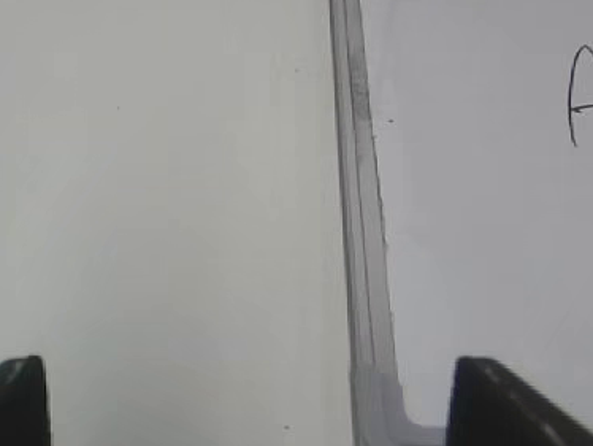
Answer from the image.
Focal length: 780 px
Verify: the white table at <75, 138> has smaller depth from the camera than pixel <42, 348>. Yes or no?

no

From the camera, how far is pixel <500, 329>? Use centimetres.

40.0 centimetres

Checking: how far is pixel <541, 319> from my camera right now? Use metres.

0.406 metres

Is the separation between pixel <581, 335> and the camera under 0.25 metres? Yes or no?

no

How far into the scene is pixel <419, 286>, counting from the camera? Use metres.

0.411 metres

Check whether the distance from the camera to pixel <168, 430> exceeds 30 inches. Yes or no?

no

